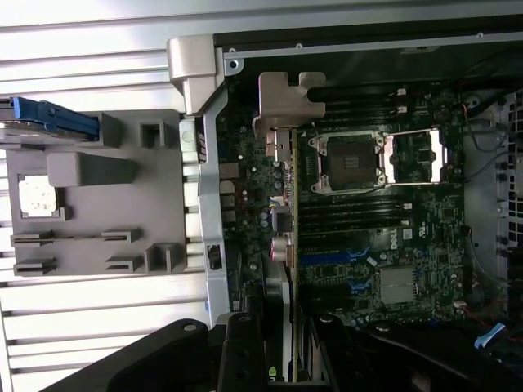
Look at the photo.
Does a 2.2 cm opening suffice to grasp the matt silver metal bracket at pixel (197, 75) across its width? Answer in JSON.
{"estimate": false}

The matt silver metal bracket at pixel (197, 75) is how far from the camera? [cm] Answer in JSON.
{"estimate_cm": 23.8}

